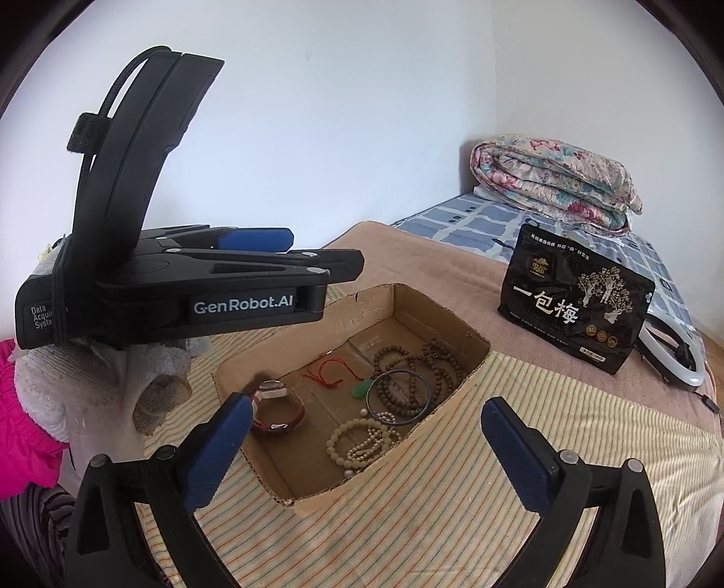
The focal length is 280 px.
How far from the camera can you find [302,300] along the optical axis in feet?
0.326

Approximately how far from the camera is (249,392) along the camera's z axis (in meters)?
0.294

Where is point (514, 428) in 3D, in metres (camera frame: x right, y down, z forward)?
(0.051, 0.039, 0.080)

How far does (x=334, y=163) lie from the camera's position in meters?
0.541

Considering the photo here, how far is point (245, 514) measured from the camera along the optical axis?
0.647ft

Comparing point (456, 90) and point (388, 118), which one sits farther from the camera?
point (456, 90)

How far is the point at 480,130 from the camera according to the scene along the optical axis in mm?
1031

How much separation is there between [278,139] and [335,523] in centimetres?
56.8

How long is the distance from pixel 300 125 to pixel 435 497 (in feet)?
1.991

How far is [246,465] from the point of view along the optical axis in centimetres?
23.9

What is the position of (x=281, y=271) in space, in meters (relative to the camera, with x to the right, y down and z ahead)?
(-0.029, -0.015, 0.094)

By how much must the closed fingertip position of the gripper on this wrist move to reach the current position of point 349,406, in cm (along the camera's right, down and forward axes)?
(-1.7, 6.4, 16.4)

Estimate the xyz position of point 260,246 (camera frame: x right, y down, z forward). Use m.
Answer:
(-0.073, -0.048, 0.184)

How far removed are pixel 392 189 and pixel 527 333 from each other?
0.551 meters

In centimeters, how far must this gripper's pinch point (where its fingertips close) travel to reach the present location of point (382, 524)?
16.2

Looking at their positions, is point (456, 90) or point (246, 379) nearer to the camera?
point (246, 379)

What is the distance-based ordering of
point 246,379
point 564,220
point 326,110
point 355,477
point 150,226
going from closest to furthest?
point 355,477
point 246,379
point 150,226
point 326,110
point 564,220

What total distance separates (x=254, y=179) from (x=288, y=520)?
0.499 metres

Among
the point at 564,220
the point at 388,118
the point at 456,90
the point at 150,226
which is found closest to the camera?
the point at 150,226

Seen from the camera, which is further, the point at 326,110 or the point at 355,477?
the point at 326,110

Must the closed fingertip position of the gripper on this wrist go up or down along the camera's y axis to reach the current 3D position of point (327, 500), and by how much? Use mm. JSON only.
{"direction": "down", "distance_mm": 119}

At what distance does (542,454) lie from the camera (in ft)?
0.212

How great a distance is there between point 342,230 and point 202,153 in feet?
1.260

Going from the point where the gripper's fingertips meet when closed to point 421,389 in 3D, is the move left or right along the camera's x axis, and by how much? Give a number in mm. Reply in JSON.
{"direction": "right", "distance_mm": 64}

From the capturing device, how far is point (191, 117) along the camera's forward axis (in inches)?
2.46

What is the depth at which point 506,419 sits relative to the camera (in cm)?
8.6

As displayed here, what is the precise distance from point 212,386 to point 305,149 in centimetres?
45.5
